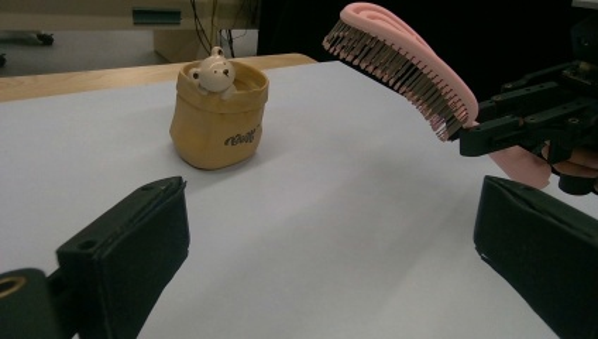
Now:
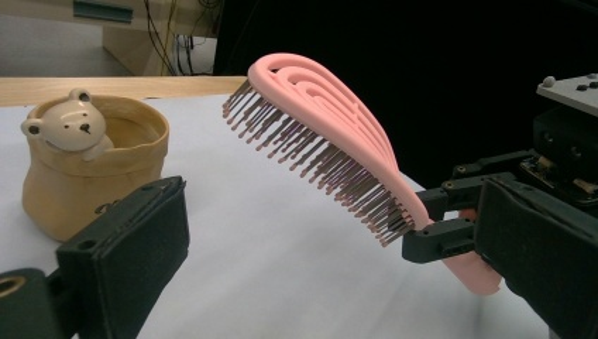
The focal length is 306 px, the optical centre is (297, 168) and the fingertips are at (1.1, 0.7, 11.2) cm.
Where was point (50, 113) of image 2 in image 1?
[204, 64]
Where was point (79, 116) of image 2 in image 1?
[221, 64]
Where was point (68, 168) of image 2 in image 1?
[210, 107]
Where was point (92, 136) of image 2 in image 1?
[229, 79]
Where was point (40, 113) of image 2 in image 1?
[195, 65]
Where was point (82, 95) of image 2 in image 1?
[219, 51]
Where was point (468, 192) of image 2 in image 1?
[515, 102]
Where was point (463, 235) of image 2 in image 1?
[510, 128]
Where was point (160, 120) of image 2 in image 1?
[259, 75]
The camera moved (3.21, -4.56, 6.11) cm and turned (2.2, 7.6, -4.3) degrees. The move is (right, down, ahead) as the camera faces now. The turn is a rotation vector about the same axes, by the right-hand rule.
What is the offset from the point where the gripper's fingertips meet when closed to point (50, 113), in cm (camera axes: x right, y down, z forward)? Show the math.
Match in image 1: (204, 64)
Lens distortion: small
With the camera's turn undone = (204, 64) rotated by (-2.2, -7.6, 4.3) degrees = (167, 64)
Disparity in x = 167 − 50 = 117 px
Pixels from centre = 167 − 297 = -130 px
Depth = (focal length × move right − pixels from centre × move ahead) ÷ disparity = (306 × 3.21 − (-130) × 6.11) ÷ 117 = (982.26 − (-794.3)) ÷ 117 = 1776.56 ÷ 117 = 15.2 cm
Right of the camera = (x − centre x) × depth ÷ focal length = (50 − 297) × 15.2 ÷ 306 = -12.3 cm
Down from the camera = (y − centre y) × depth ÷ focal length = (113 − 168) × 15.2 ÷ 306 = -2.7 cm
Offset = (right, down, depth) − fingertips = (-12.3, -2.7, 15.2) − (1.1, 0.7, 11.2) = (-13.4, -3.4, 4.0) cm
Would the fingertips close on that exact spot? no
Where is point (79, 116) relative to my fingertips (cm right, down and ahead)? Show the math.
Match in image 1: (221, 64)
Lens distortion: small
With the camera's turn undone = (221, 64) rotated by (-2.2, -7.6, 4.3) degrees = (185, 66)
Disparity in x = 185 − 79 = 106 px
Pixels from centre = 185 − 297 = -112 px
Depth = (focal length × move right − pixels from centre × move ahead) ÷ disparity = (306 × 3.21 − (-112) × 6.11) ÷ 106 = (982.26 − (-684.32)) ÷ 106 = 1666.58 ÷ 106 = 15.7 cm
Right of the camera = (x − centre x) × depth ÷ focal length = (79 − 297) × 15.7 ÷ 306 = -11.2 cm
Down from the camera = (y − centre y) × depth ÷ focal length = (116 − 168) × 15.7 ÷ 306 = -2.7 cm
Offset = (right, down, depth) − fingertips = (-11.2, -2.7, 15.7) − (1.1, 0.7, 11.2) = (-12.3, -3.4, 4.5) cm
Would the fingertips close on that exact spot? no
